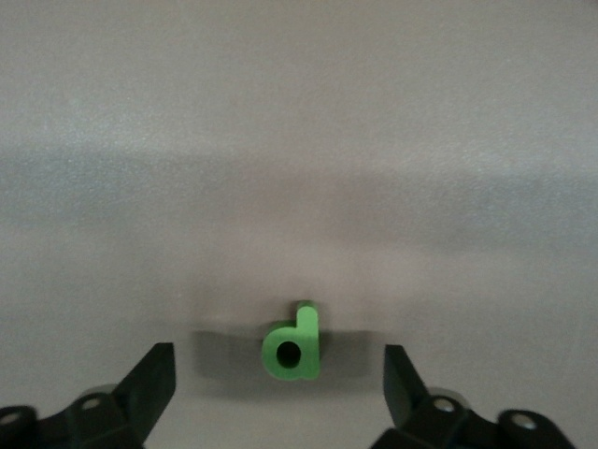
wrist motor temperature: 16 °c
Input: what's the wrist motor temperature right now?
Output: the wrist motor is at 16 °c.
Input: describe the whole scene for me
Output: a small green piece shaped like a lowercase letter, with a round hole in it, sits on a plain greyish surface. two black gripper fingers reach in from the bottom corners, one on each side of it. the rest of the surface is empty, with some soft shadows and a faint sheen.
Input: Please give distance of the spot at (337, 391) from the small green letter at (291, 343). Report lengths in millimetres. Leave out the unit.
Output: 30
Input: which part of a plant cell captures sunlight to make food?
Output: the chloroplast
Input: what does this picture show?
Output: a green letter-shaped piece lying on a grey surface between two black gripper fingers.
